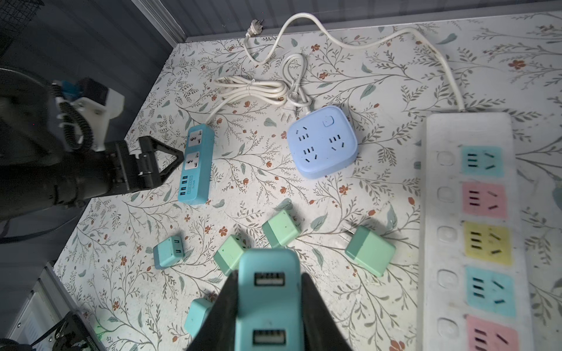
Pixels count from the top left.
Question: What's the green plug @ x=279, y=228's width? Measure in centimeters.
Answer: 5 cm

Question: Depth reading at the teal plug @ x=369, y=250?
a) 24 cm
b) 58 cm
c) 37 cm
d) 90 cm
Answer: a) 24 cm

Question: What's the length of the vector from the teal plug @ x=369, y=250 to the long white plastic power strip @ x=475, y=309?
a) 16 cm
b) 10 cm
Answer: b) 10 cm

